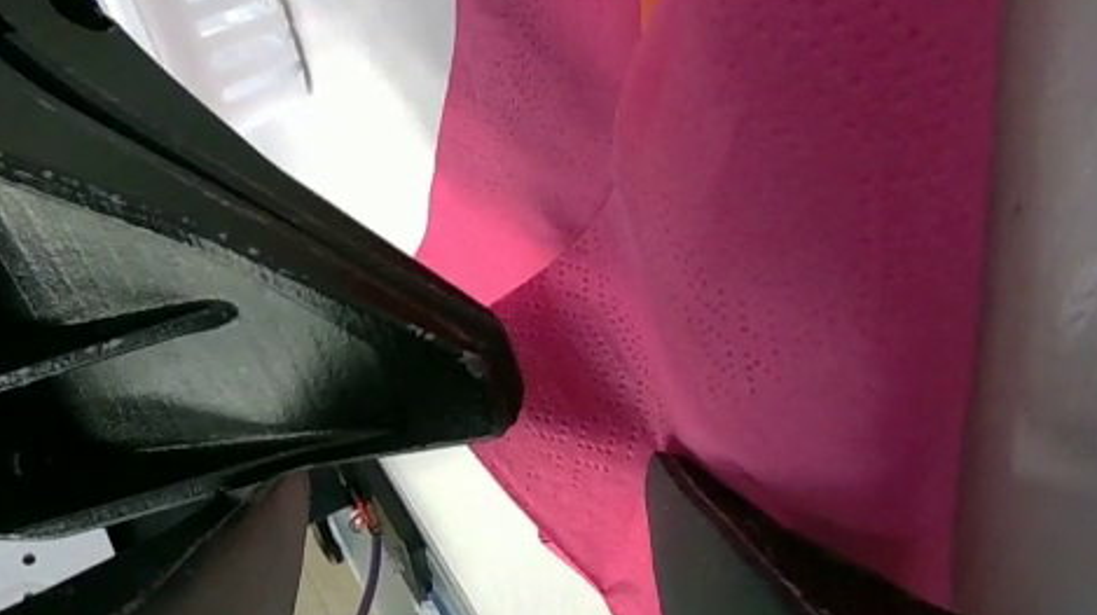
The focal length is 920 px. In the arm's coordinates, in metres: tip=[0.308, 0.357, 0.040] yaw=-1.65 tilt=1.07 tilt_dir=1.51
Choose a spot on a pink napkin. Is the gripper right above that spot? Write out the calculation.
Pink napkin: at (712, 209)
Spot straight below the gripper: (605, 418)
Gap right in the picture ≈ 0.016 m
Gap up in the picture ≈ 0.061 m
Picture right, in the arm's axes = (cos(yaw), sin(yaw)) = (cos(-1.65), sin(-1.65)) = (-0.079, -0.997)
Picture up, in the arm's axes = (-sin(yaw), cos(yaw)) = (0.997, -0.079)
Move = gap right × picture right + gap up × picture up = 0.016 × (-0.079, -0.997) + 0.061 × (0.997, -0.079) = (0.060, -0.021) m
Goal = tip + move = (0.308, 0.357) + (0.060, -0.021) = (0.368, 0.336) m
Length of the move = √(0.060² + (-0.021)²) = 0.064 m
Lined up (within 0.02 m)? 0.064 ≥ 0.02, so no
